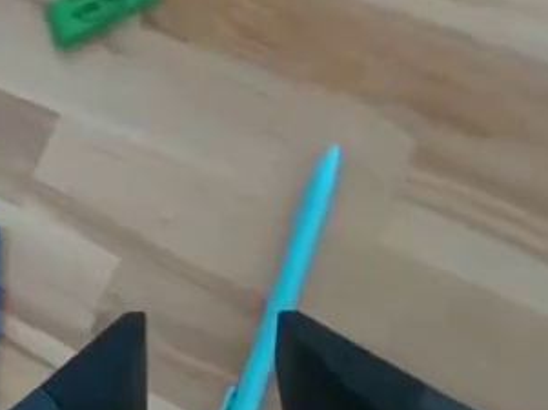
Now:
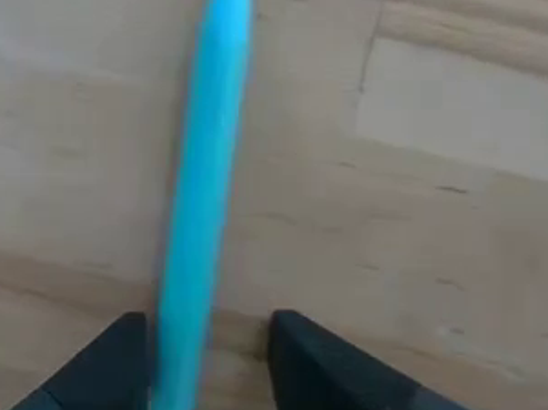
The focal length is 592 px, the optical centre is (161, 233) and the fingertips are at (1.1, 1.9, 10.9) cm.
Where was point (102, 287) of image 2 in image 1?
[233, 288]
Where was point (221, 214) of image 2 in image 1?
[303, 268]
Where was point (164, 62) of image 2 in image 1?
[287, 193]
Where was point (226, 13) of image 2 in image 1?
[323, 176]
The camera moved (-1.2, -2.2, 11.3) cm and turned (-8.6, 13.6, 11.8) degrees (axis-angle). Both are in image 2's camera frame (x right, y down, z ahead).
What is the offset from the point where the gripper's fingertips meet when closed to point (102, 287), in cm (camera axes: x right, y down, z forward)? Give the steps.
In image 1: (233, 288)
Lens distortion: small
With the camera's turn undone = (233, 288) rotated by (8.6, -13.6, -11.8) degrees = (93, 198)
Shift in y = 198 − 287 = -89 px
Pixels from centre = 198 − 233 = -35 px
Depth = (focal length × move down − pixels from centre × move ahead) ÷ shift = (592 × (-2.2) − (-35) × 11.3) ÷ (-89) = (-1302.4 − (-395.5)) ÷ (-89) = -906.9 ÷ (-89) = 10.2 cm
Right of the camera = (x − centre x) × depth ÷ focal length = (102 − 161) × 10.2 ÷ 592 = -1.0 cm
Down from the camera = (y − centre y) × depth ÷ focal length = (287 − 233) × 10.2 ÷ 592 = 0.9 cm
Offset = (right, down, depth) − fingertips = (-1.0, 0.9, 10.2) − (1.1, 1.9, 10.9) = (-2.1, -1.0, -0.7) cm
Between the fingers? maybe
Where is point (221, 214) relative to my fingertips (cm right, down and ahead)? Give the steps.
In image 1: (303, 268)
Lens distortion: small
With the camera's turn undone = (303, 268) rotated by (8.6, -13.6, -11.8) degrees = (156, 165)
Shift in x = 156 − 221 = -65 px
Pixels from centre = 156 − 161 = -5 px
Depth = (focal length × move right − pixels from centre × move ahead) ÷ shift = (592 × (-1.2) − (-5) × 11.3) ÷ (-65) = (-710.4 − (-56.5)) ÷ (-65) = -653.9 ÷ (-65) = 10.1 cm
Right of the camera = (x − centre x) × depth ÷ focal length = (221 − 161) × 10.1 ÷ 592 = 1.0 cm
Down from the camera = (y − centre y) × depth ÷ focal length = (214 − 233) × 10.1 ÷ 592 = -0.3 cm
Offset = (right, down, depth) − fingertips = (1.0, -0.3, 10.1) − (1.1, 1.9, 10.9) = (-0.1, -2.2, -0.8) cm
Between the fingers? no
